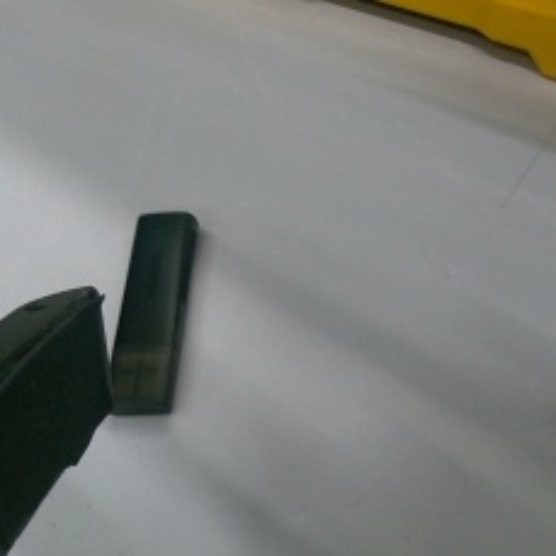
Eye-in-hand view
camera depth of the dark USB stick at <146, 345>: 14 cm.
